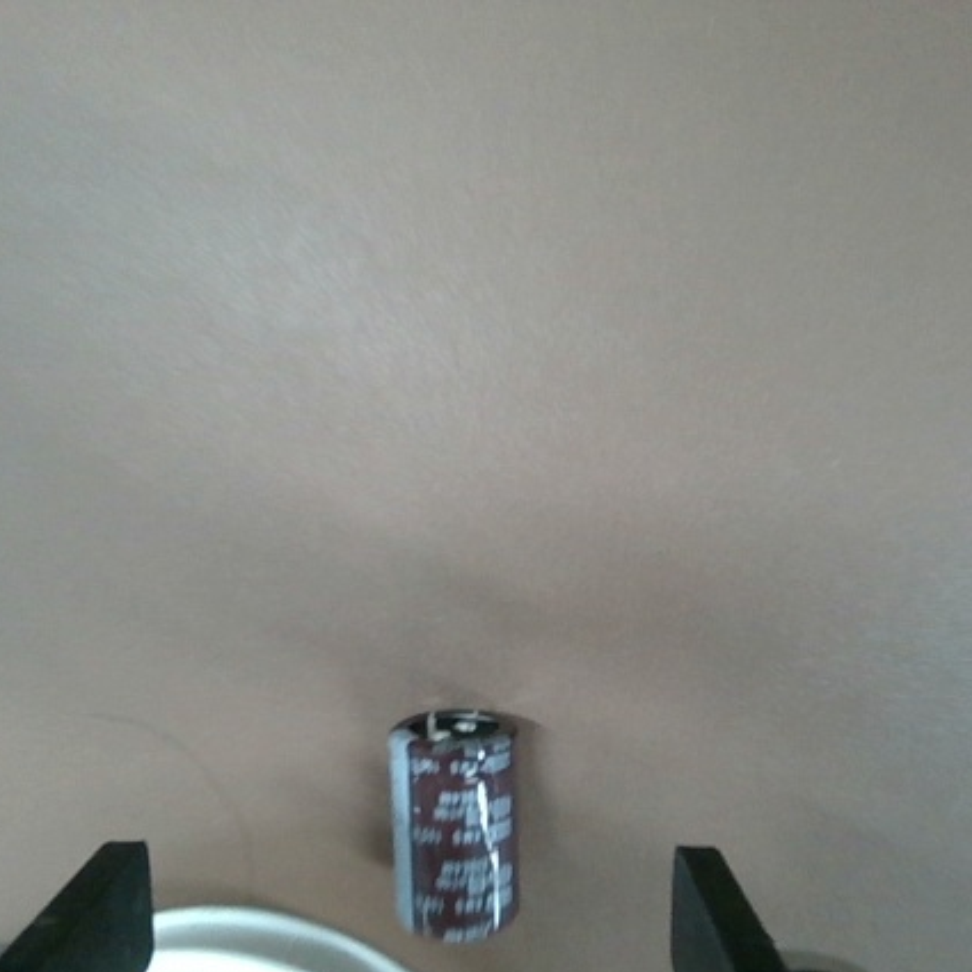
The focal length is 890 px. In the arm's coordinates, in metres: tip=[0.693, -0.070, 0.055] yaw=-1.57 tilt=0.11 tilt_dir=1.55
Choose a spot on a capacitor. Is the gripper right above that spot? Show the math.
Capacitor: pixel (453, 831)
Where the gripper would land: (437, 823)
Offset right in the image ≈ 0.004 m
Offset up in the image ≈ -0.002 m
Image right, in the arm's axes = (cos(yaw), sin(yaw)) = (cos(-1.57), sin(-1.57)) = (0.001, -1.000)
Image up, in the arm's axes = (-sin(yaw), cos(yaw)) = (1.000, 0.001)
Move = offset right × image right + offset up × image up = 0.004 × (0.001, -1.000) + (-0.002) × (1.000, 0.001) = (-0.002, -0.004) m
New position = tip + move = (0.693, -0.070) + (-0.002, -0.004) = (0.691, -0.074) m
Distance to move = √((-0.002)² + (-0.004)²) = 0.004 m
Lined up (within 0.02 m)? 0.004 < 0.02, so yes
